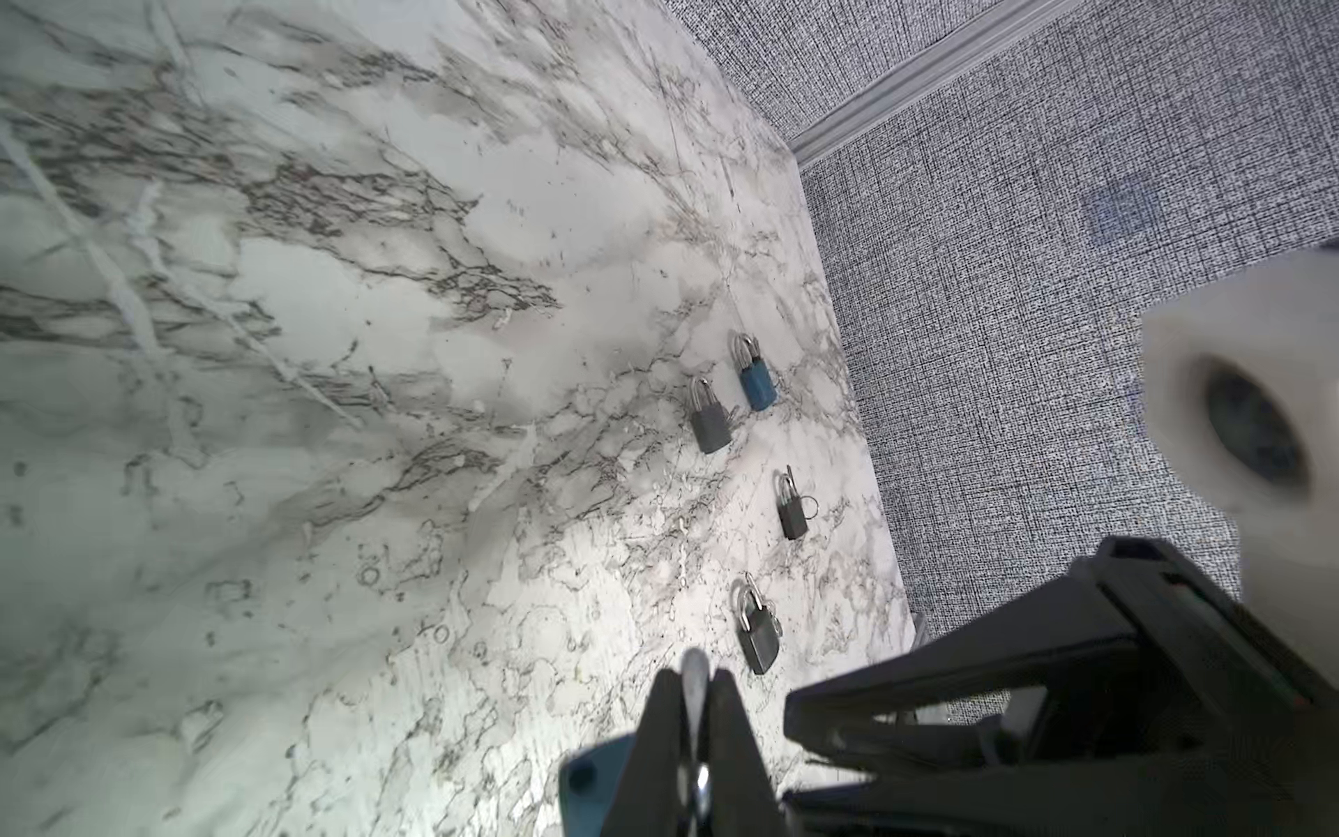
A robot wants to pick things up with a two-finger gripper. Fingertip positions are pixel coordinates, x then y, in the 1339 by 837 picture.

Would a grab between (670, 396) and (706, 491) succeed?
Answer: No

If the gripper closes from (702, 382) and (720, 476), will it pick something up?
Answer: Yes

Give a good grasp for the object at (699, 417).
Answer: [[697, 395], [718, 459]]

